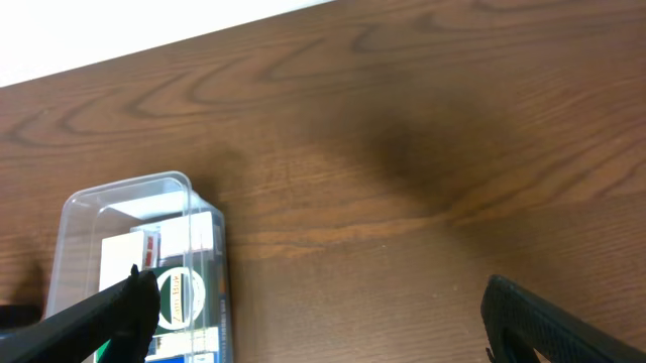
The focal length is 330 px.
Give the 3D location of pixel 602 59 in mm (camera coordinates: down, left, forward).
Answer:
(-141, -332, 382)

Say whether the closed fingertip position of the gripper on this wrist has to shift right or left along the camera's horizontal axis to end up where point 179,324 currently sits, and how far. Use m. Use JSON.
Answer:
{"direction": "left", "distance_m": 0.131}

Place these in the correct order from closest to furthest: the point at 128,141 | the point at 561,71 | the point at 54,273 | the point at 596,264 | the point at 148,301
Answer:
the point at 148,301 → the point at 54,273 → the point at 596,264 → the point at 561,71 → the point at 128,141

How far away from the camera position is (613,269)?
1.012 feet

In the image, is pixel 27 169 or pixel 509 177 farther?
pixel 27 169

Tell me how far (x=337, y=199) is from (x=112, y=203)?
237 millimetres

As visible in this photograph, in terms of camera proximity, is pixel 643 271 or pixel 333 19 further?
pixel 333 19

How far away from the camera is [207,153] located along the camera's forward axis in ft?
1.393

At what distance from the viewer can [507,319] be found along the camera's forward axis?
0.080 m

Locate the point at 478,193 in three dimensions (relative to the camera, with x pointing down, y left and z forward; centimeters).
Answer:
(1.4, -17.2, 35.3)

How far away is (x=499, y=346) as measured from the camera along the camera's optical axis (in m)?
0.084

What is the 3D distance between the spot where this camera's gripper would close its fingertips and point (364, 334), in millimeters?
262

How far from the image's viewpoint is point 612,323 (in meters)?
0.294

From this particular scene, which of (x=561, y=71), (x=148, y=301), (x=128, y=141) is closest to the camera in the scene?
(x=148, y=301)

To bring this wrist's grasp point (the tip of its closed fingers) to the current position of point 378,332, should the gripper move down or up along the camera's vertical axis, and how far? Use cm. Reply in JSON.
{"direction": "down", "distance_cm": 11.6}

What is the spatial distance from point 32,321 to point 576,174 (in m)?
0.630

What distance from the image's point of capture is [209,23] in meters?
0.480

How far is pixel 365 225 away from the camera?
36.1 cm

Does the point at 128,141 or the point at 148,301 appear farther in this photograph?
the point at 128,141

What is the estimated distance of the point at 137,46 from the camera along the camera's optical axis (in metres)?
0.497

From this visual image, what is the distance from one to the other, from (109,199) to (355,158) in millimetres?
265

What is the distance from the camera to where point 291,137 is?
41.3cm

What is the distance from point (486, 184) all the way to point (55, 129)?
0.593m

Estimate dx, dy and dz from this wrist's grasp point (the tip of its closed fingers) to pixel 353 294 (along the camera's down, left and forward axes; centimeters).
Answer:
(8.4, -3.5, 24.4)

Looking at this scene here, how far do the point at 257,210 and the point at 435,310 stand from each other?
219mm

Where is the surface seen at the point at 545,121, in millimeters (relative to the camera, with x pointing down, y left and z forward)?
(-66, -255, 368)

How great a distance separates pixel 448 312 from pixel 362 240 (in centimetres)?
10.8
